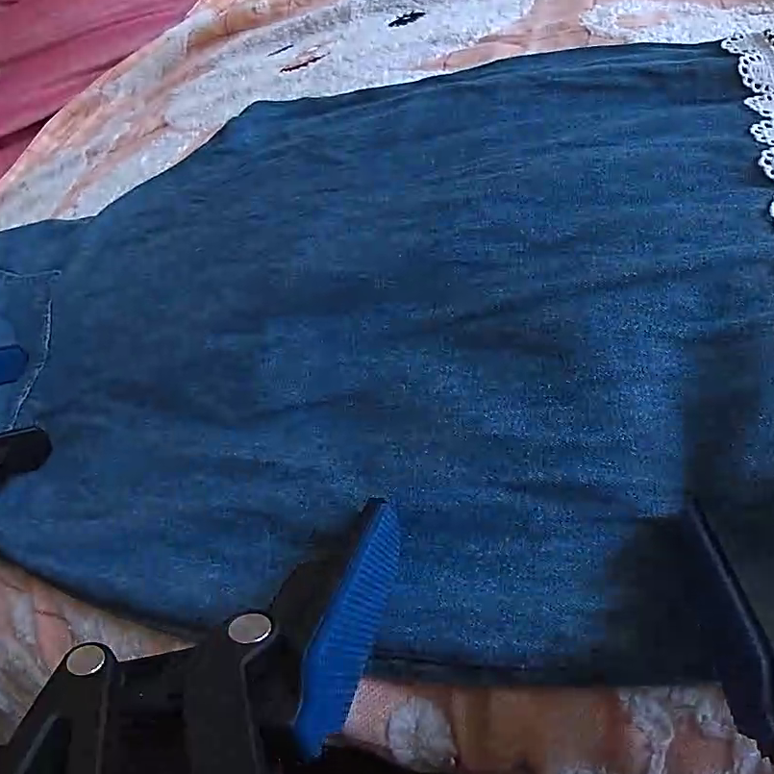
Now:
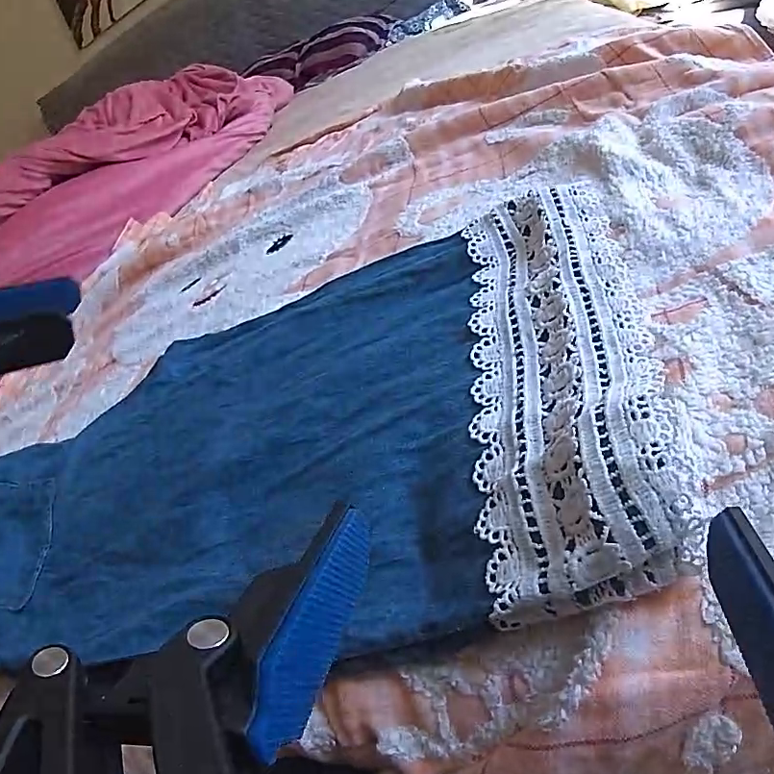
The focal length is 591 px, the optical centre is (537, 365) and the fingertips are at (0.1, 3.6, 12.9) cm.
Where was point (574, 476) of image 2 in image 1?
out of view
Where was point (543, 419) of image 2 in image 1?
out of view
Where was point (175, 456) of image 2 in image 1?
[234, 251]
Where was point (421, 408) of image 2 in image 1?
[694, 269]
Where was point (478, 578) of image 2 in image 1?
out of view
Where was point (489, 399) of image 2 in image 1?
out of view
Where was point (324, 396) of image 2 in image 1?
[509, 202]
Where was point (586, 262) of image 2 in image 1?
out of view
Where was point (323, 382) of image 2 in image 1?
[505, 183]
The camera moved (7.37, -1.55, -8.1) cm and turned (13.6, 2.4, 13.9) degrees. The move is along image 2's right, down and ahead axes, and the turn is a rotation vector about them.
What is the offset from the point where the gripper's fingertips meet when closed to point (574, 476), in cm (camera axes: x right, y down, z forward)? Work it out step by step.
In image 1: out of view, so can't triangulate
Estimated depth ≈ 17.3 cm
Right of the camera = (x - centre x) × depth / focal length = (574 - 537) × 17.3 / 591 = 1.1 cm
Down from the camera = (y - centre y) × depth / focal length = (476 - 365) × 17.3 / 591 = 3.2 cm
Offset = (right, down, depth) - fingertips = (1.1, 3.2, 17.3) - (0.1, 3.6, 12.9) = (1.0, -0.4, 4.4) cm
If I closed now, would that point be between the fingertips? no
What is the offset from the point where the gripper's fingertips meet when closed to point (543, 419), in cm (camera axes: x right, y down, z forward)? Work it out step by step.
In image 1: out of view, so can't triangulate
Estimated depth ≈ 19.5 cm
Right of the camera = (x - centre x) × depth / focal length = (543 - 537) × 19.5 / 591 = 0.2 cm
Down from the camera = (y - centre y) × depth / focal length = (419 - 365) × 19.5 / 591 = 1.8 cm
Offset = (right, down, depth) - fingertips = (0.2, 1.8, 19.5) - (0.1, 3.6, 12.9) = (0.1, -1.8, 6.6) cm
If I closed now, would that point be between the fingertips? no
